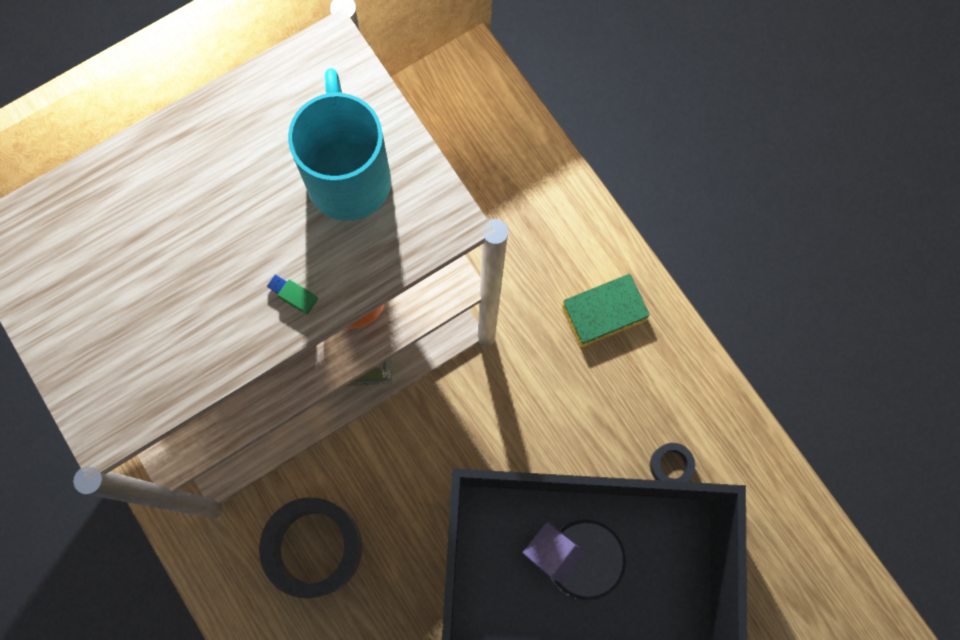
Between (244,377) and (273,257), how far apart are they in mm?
99

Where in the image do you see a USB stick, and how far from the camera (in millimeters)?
[293, 294], 779 millimeters

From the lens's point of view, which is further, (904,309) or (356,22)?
(904,309)

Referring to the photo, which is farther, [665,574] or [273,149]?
[665,574]

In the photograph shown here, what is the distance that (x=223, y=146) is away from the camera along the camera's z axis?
81.8 centimetres

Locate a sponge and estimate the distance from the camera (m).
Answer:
[605,310], 1.159 m

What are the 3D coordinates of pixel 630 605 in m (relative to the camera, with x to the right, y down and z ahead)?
(0.166, 0.315, 1.102)

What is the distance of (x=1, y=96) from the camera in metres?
2.053

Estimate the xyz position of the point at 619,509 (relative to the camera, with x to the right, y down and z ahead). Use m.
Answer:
(0.157, 0.214, 1.127)

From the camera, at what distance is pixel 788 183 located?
79.88 inches

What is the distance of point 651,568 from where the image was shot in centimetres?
111.2

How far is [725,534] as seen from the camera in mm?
1057

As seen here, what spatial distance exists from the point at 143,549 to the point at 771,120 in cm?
149.5

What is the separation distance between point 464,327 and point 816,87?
1264 millimetres

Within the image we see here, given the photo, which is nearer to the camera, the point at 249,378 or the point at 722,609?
the point at 249,378

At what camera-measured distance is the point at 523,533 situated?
1.119 meters

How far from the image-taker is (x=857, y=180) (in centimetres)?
203.2

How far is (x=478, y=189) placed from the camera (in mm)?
1221

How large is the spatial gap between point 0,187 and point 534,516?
652 millimetres
